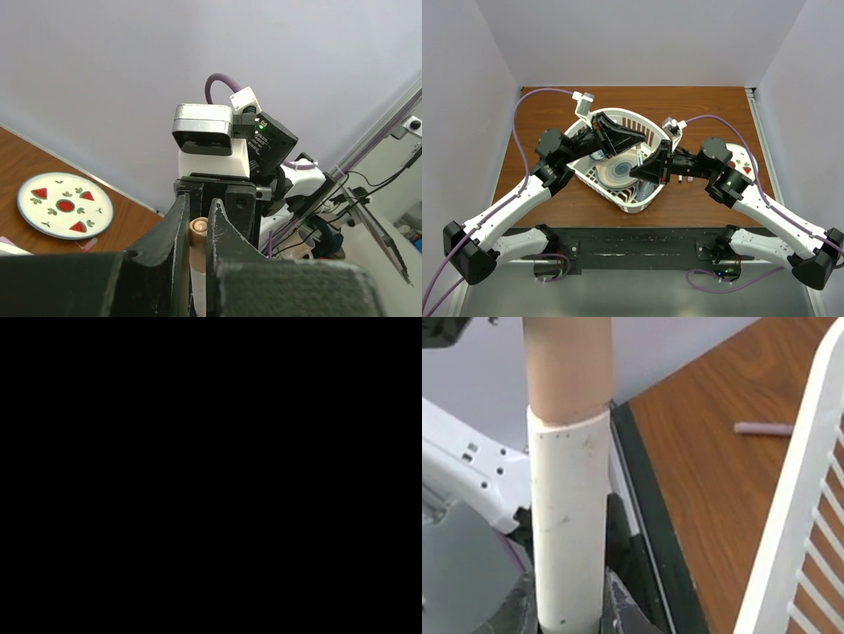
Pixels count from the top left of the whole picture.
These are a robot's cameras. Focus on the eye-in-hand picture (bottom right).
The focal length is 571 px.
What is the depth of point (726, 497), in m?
0.574
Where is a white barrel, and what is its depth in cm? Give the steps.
Position in the image: (568, 562)
Edges: (535, 582), (603, 582)
Span in pixels = 603 - 535 = 68 px
Physical span ~ 1.2 cm
Depth = focal length * physical span / span in pixels = 571 * 1.2 / 68 = 10.1 cm
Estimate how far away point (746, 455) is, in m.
0.589
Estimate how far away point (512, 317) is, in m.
0.695
